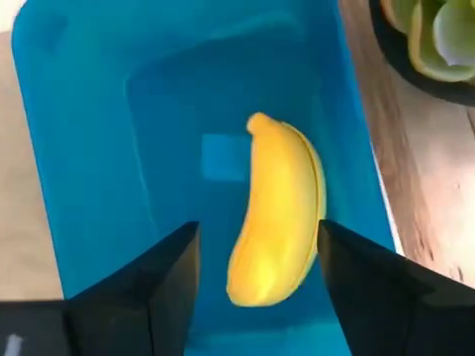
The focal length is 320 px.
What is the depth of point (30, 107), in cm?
13.2
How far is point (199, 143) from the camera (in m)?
0.18
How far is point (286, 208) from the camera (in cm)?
14.0
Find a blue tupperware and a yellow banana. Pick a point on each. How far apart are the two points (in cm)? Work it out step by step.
Blue tupperware: at (88, 148), depth ≈ 15.7 cm
Yellow banana: at (278, 213), depth ≈ 14.0 cm
Gap across the image ≈ 9.6 cm
Depth gap = 15.7 - 14.0 = 1.7 cm
Straight-line distance = √(gap across the image² + depth gap²) = √(9.6² + 1.7²) = 9.7 cm
